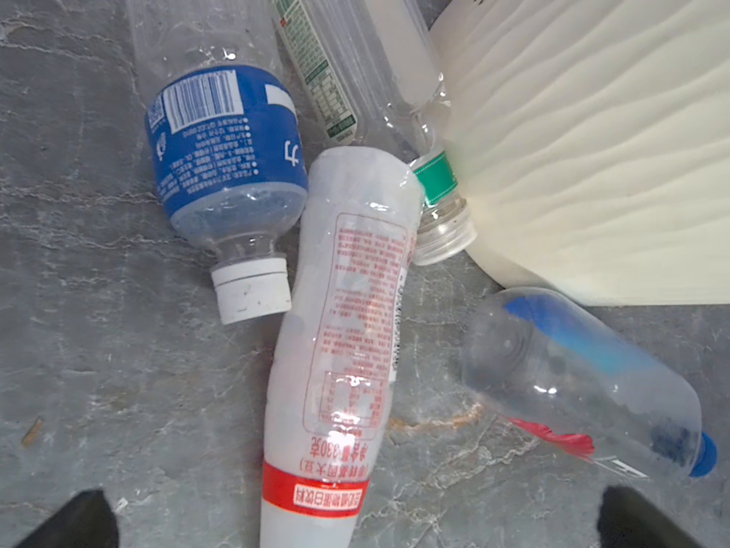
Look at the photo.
**Question:** Would a straight approach by the gripper come within 2 cm of the white bottle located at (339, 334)? Format: JSON
**Answer:** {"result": false}

**Question:** For the blue-labelled bottle located at (218, 117) to end up horizontally centred in the image, which way sideways does it need to move? Format: JSON
**Answer:** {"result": "right"}

**Question:** Direction check: does moving the green-printed label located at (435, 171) to the white cap located at (252, 283) mean going left or right in the image? Format: JSON
**Answer:** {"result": "left"}

**Question:** On screen, relative to the white bottle located at (339, 334), is the green-printed label up or down? Format: JSON
**Answer:** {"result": "up"}

**Question:** Would the gripper's fingertips be past the white cap located at (252, 283) after a 6 cm push forward? Format: JSON
**Answer:** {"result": false}

